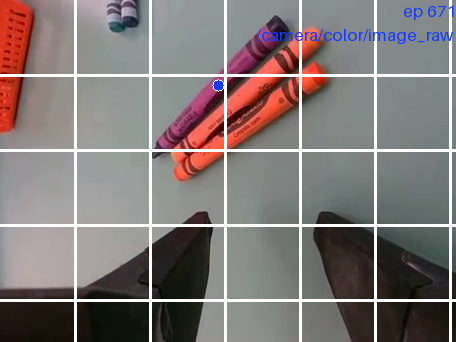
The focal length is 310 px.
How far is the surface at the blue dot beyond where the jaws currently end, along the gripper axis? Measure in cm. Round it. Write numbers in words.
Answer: four centimetres
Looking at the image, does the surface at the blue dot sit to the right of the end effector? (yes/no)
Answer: no
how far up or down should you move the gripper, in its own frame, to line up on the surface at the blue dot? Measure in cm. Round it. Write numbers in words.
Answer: up: five centimetres
